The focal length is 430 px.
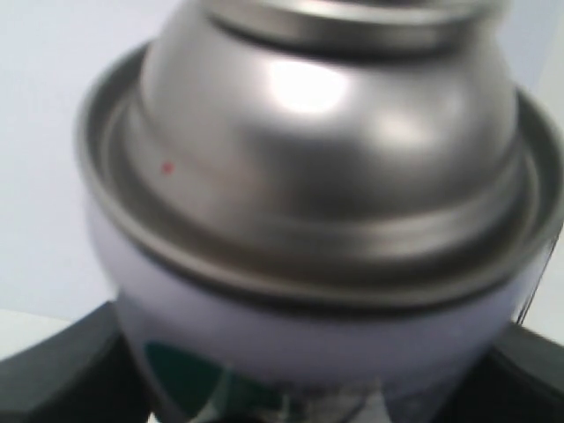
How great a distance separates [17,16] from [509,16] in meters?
0.171

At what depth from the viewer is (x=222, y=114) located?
0.586 feet

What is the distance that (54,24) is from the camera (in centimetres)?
16.1

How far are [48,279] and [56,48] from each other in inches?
3.99

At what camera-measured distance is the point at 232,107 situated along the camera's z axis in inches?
7.03

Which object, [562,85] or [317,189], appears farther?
[317,189]

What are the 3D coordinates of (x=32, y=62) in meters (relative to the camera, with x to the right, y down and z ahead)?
(-0.094, -0.049, 0.166)

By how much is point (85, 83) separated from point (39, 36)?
2.3 centimetres

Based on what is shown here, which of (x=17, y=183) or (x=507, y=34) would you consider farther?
(x=17, y=183)

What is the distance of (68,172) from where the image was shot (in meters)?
0.181

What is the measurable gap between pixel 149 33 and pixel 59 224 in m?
0.091

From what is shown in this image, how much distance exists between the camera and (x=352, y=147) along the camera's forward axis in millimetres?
177

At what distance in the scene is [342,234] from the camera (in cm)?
17.9

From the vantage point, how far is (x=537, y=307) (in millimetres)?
174

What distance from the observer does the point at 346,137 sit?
177 mm

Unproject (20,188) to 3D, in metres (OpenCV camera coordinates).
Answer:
(-0.109, -0.002, 0.185)

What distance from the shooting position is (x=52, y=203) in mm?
186

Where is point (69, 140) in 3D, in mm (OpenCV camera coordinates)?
(-85, -21, 175)

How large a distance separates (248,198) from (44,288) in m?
0.105

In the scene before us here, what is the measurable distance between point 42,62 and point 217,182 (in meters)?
0.079
